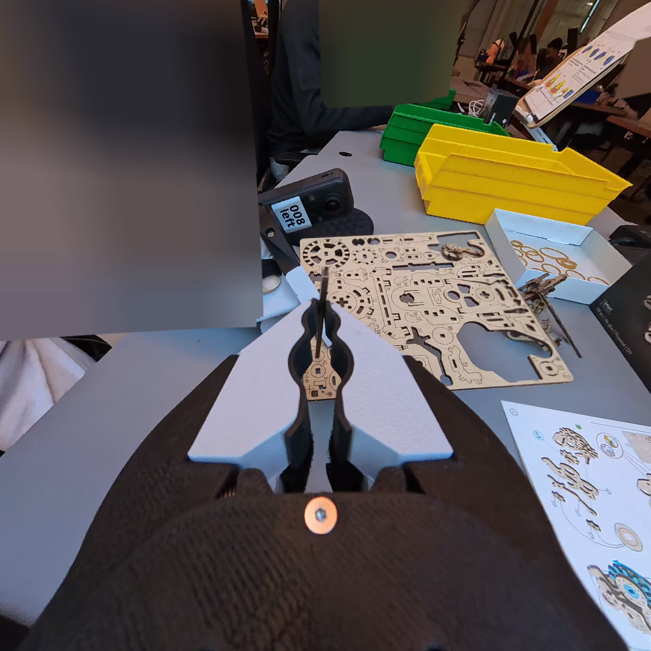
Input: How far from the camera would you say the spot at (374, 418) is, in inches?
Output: Its depth is about 2.9in.
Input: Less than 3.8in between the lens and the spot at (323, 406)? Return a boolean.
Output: false
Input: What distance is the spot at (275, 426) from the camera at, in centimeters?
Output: The depth is 7.1cm.
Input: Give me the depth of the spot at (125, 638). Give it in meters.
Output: 0.038m, roughly.
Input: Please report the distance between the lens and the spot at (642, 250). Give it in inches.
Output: Approximately 17.8in.
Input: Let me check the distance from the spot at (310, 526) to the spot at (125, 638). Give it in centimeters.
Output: About 2.9cm, straight-line.
